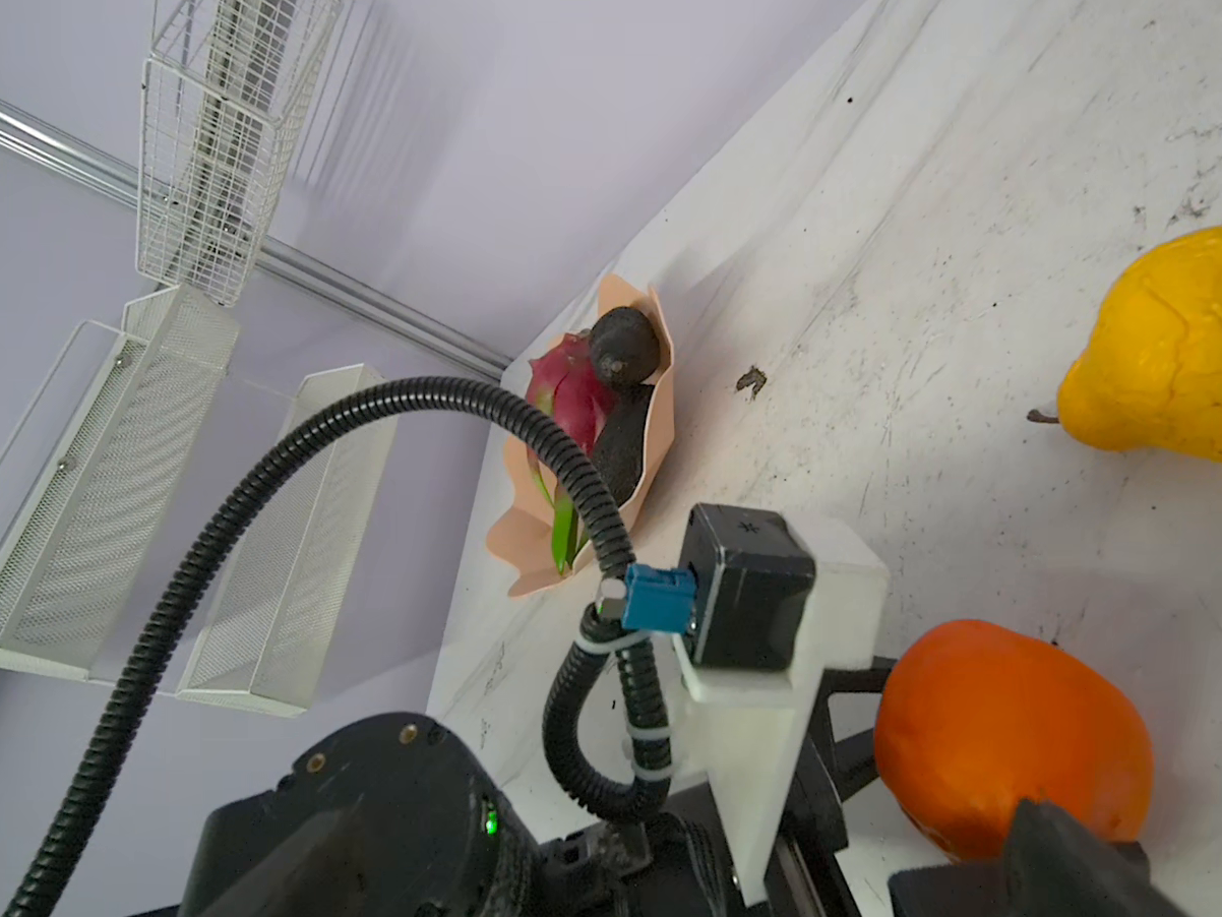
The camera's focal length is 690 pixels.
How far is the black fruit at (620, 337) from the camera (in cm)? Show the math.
Physical span ~ 5.8 cm
Opposite edges: (611, 309), (636, 384)
Span in the image = sqrt((636 - 611)**2 + (384 - 309)**2) = 79 px
Distance = focal length * physical span / span in the image = 690 * 5.8 / 79 = 50.7 cm
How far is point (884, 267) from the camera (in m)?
0.399
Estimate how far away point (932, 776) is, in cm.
18.7
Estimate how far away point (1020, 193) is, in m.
0.338
